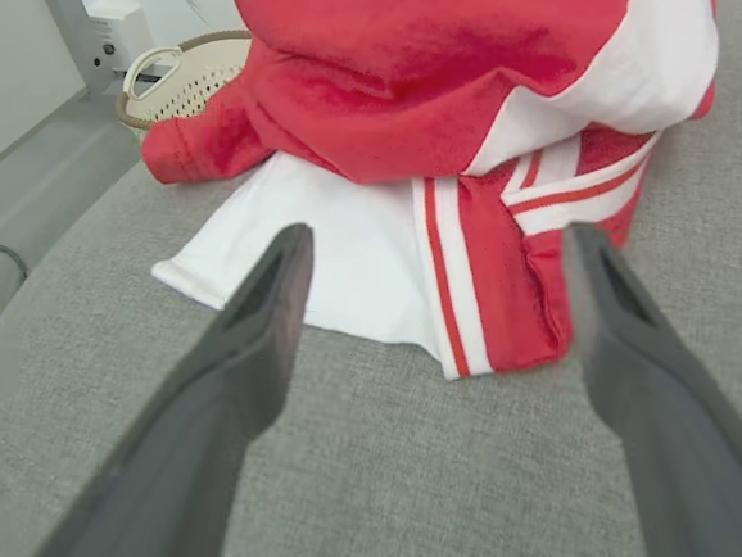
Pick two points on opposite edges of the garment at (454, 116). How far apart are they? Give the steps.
Actual span ~ 17.5 cm
Opposite edges: (237, 1), (632, 211)
Apparent span = sqrt((632 - 237)**2 + (211 - 1)**2) = 447 px
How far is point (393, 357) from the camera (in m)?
0.199
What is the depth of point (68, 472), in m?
0.201
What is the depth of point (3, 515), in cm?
20.6
